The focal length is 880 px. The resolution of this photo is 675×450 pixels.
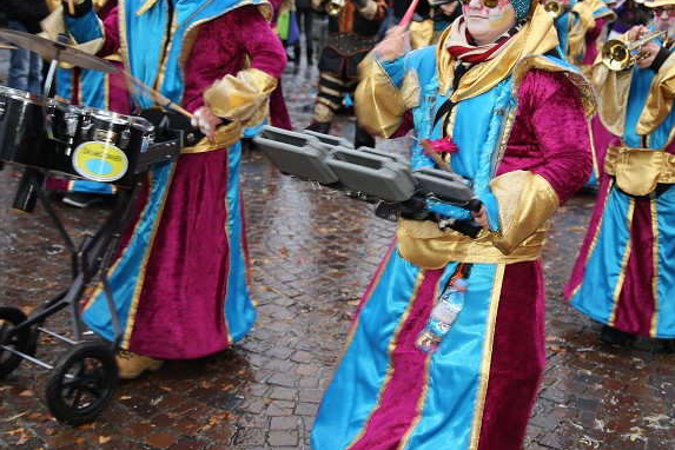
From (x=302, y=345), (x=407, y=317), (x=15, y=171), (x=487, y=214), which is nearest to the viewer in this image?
(x=487, y=214)

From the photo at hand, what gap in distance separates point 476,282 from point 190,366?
7.06ft

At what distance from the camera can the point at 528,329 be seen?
3.27 metres

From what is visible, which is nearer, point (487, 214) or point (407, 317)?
point (487, 214)

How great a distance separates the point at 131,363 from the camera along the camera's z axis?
463 centimetres

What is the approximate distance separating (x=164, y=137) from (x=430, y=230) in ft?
5.26

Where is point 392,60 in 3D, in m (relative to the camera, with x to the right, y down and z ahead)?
(0.22, -0.64, 3.42)

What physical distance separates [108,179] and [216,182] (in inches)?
34.8

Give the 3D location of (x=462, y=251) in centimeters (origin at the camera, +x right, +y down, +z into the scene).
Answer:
(46, 10, 321)

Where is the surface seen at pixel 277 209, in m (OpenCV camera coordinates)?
(-0.52, -0.14, 7.88)

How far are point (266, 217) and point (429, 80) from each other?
14.3ft

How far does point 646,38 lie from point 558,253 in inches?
97.0

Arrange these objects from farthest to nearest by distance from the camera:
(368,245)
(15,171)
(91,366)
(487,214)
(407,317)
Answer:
(15,171), (368,245), (91,366), (407,317), (487,214)

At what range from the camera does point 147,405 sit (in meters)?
4.41

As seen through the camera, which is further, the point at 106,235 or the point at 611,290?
the point at 611,290

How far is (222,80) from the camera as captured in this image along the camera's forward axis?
4.08m

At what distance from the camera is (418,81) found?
342 cm

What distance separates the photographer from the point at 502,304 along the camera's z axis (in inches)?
126

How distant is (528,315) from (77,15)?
2848mm

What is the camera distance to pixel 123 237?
4665mm

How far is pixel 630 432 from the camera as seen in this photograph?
4.35 metres

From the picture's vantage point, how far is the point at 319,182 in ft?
8.66

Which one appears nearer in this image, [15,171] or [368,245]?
[368,245]
